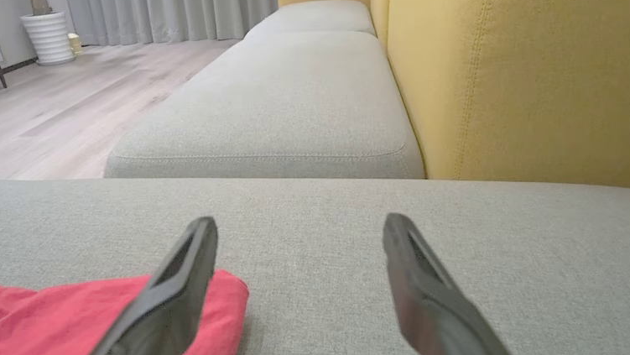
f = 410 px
Q1. Is the gap between the camera and the spot at pixel 343,308 smaller than 10 centimetres? Return a boolean.
A1. False

Q2. Now find how far the spot at pixel 434,21 is from the spot at pixel 318,279.
A2. 54.8 centimetres.

Q3. How far from the camera would you say the spot at pixel 326,281 is?
A3. 32.6 centimetres.

Q4. Tell me the distance from the viewpoint to the spot at pixel 318,279.
A4. 33.0 centimetres.

Q5. What distance separates the spot at pixel 285,225 from the camera?
A5. 40.0 centimetres.

